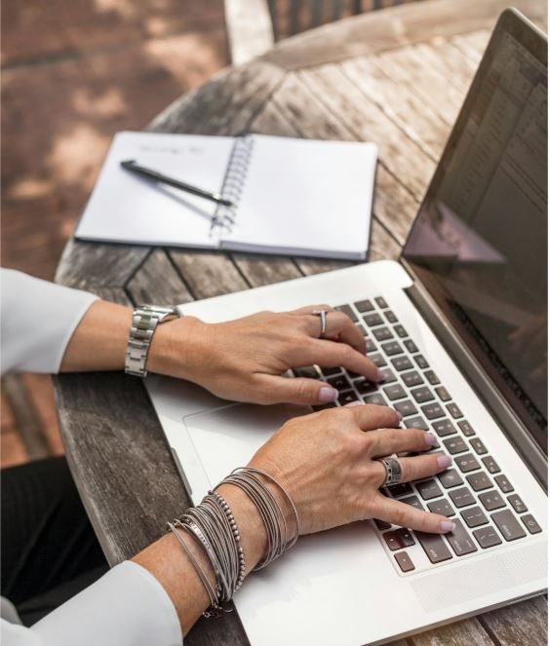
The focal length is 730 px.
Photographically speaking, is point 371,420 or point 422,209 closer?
point 371,420

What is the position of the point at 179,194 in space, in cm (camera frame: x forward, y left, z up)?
(114, 15, 20)

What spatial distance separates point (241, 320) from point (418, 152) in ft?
1.63

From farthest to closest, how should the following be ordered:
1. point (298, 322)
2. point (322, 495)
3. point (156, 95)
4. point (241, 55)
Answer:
point (156, 95), point (241, 55), point (298, 322), point (322, 495)

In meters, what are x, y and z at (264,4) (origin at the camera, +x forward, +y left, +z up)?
(1.94, 0.03, 0.84)

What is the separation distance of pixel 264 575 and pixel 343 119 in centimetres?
83

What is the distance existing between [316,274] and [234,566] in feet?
1.53

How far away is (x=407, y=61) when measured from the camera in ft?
4.55

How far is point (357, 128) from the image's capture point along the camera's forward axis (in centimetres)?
127

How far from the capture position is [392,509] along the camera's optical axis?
0.76 meters

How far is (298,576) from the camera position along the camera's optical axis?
74 centimetres

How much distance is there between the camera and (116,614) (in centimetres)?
70

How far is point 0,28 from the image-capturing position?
2.93m

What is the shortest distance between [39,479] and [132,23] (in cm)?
238

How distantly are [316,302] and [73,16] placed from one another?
8.25 ft

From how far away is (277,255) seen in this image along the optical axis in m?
1.08

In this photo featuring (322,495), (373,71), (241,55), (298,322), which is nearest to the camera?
(322,495)

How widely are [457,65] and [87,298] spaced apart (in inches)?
33.5

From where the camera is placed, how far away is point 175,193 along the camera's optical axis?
1.14 meters

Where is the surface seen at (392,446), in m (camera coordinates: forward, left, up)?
(0.81, -0.13, -0.14)

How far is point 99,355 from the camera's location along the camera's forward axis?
917mm

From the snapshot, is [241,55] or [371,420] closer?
[371,420]

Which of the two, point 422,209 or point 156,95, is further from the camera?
point 156,95
